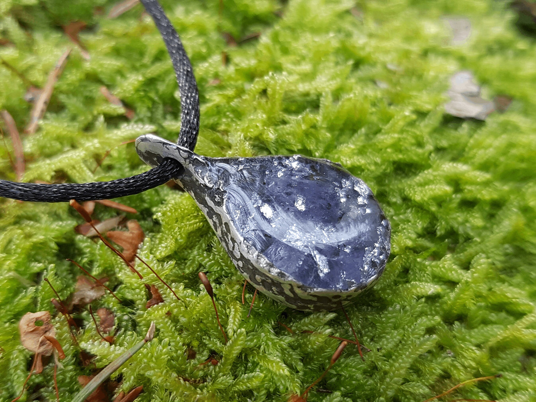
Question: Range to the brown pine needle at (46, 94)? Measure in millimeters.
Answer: Maybe 80 mm.

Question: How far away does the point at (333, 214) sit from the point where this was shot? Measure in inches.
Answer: Looks like 2.2 in.

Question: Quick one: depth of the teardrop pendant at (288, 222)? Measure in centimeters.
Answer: Roughly 5.4 cm from the viewpoint.

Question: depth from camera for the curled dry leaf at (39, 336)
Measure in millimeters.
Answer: About 56 mm.

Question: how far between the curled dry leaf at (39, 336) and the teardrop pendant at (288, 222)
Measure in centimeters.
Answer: About 3.5 cm apart.

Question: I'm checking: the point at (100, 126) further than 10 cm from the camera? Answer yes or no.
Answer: No.

